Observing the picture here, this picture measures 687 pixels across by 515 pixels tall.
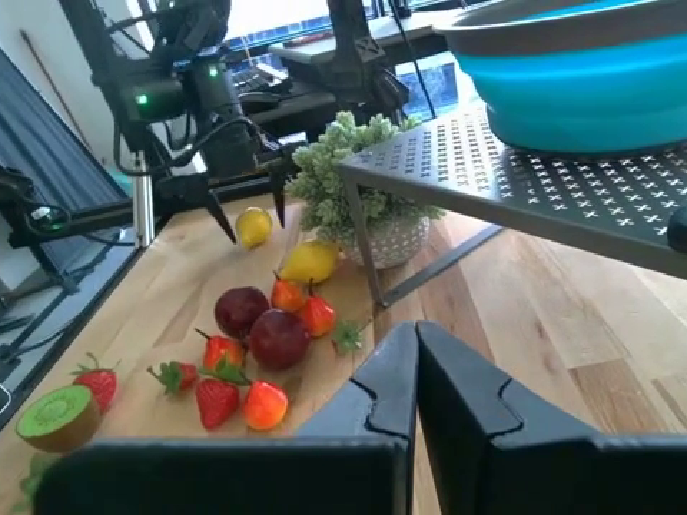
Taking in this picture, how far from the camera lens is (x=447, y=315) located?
1.254 feet

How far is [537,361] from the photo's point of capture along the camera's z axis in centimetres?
31.5

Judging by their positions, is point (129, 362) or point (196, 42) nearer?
point (129, 362)

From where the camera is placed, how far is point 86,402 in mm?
354

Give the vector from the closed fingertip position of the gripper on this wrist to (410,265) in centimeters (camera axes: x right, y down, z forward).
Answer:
(4.9, -1.1, 35.1)

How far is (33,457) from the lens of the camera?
0.35 m

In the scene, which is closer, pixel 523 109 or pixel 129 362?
pixel 523 109

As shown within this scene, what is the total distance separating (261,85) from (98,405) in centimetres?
89.9

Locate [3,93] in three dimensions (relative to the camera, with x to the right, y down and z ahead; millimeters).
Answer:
(-1837, -888, 2631)

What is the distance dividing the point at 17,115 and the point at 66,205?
1.761ft

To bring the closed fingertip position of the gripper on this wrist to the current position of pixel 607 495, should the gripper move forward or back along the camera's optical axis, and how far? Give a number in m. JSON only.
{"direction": "back", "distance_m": 0.074}

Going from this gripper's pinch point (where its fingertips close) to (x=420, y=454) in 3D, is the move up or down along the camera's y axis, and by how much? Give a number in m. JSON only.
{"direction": "down", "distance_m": 0.101}

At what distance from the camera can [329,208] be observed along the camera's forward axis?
1.298ft

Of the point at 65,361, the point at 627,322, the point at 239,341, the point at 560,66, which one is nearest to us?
the point at 560,66

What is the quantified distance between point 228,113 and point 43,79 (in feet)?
10.88

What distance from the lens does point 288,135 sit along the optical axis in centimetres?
102.6

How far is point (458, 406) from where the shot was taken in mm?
68

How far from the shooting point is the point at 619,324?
32.4cm

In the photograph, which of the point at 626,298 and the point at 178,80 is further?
the point at 178,80

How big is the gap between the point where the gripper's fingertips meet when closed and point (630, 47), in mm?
171

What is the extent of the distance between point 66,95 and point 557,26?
372.2 cm

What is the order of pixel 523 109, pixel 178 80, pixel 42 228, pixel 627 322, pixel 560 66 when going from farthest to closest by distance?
1. pixel 42 228
2. pixel 178 80
3. pixel 627 322
4. pixel 523 109
5. pixel 560 66

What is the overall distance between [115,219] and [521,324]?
2.265 feet

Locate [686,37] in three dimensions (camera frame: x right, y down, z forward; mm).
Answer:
(143, -92, 182)

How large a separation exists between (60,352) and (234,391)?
245mm

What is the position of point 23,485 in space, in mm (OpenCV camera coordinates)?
(-220, 157, 332)

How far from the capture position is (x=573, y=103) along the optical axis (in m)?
0.22
